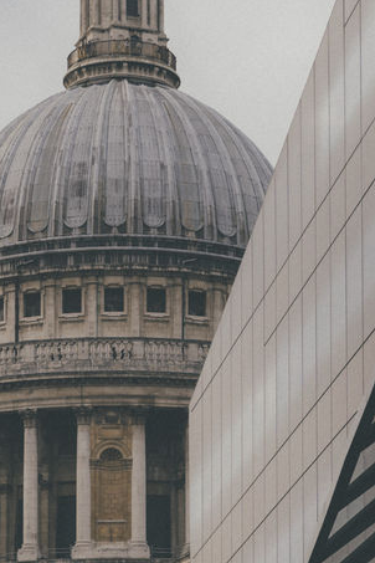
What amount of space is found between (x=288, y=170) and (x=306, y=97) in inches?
99.0

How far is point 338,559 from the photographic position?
5026 cm

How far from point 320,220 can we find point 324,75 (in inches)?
114

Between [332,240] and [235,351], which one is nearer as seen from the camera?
[332,240]

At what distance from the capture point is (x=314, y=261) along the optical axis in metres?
50.2

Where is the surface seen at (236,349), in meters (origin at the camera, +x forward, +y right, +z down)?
(61.66, 1.22, 1.69)

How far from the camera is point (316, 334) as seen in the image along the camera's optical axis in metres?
49.8

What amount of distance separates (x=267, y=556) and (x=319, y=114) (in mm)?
11944

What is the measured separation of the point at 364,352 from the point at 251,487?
14.8 m

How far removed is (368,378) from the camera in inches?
1728

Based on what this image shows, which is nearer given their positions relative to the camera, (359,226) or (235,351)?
(359,226)

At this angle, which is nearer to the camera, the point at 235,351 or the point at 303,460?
the point at 303,460

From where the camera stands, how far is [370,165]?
4408 cm

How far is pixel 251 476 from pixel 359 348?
46.8 ft

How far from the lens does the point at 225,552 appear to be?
63.5 metres

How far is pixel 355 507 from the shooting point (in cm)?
4836

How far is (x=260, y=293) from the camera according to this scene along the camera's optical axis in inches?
2274

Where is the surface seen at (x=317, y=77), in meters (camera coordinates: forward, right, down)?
(49.96, 2.61, -4.10)

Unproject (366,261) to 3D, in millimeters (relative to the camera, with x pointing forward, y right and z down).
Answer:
(44325, 3201, -355)

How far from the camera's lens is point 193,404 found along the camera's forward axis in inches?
2778

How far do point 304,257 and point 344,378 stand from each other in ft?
17.2
